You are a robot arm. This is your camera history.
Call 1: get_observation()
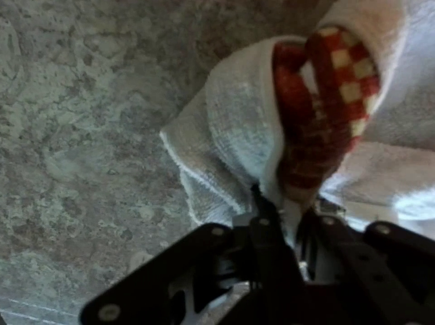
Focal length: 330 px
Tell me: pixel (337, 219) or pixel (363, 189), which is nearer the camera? pixel (337, 219)
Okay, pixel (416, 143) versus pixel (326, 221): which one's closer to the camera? pixel (326, 221)
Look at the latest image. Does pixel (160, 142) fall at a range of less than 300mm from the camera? Yes.
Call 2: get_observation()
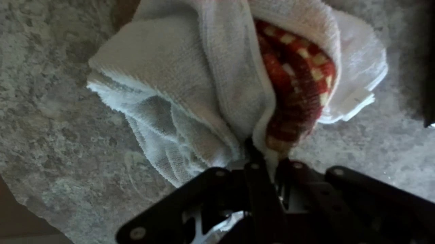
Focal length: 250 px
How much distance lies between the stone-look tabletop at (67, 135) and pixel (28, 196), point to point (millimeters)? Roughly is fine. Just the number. 105
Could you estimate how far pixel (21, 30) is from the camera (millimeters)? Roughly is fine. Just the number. 202
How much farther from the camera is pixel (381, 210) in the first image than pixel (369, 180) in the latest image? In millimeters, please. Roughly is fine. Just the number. 51
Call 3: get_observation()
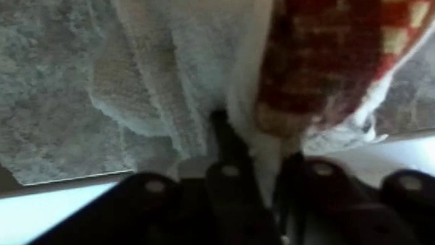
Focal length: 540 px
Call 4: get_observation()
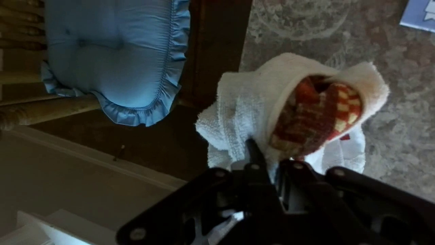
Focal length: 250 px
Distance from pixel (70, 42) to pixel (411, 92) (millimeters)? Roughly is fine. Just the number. 705
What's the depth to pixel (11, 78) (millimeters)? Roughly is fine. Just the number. 583
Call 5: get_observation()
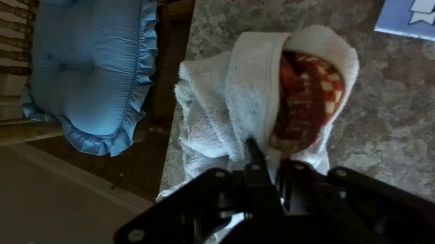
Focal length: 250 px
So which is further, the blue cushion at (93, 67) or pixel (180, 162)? blue cushion at (93, 67)
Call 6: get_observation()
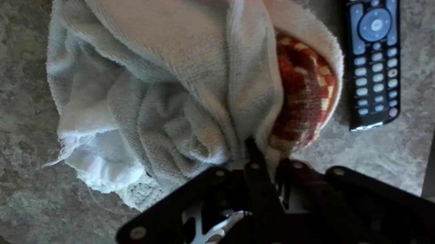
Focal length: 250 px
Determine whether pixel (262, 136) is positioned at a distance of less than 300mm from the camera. Yes.
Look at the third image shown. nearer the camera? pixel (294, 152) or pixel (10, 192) pixel (294, 152)
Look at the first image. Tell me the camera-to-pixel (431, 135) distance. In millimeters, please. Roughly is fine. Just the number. 166
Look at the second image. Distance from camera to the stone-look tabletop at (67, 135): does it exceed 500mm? No.
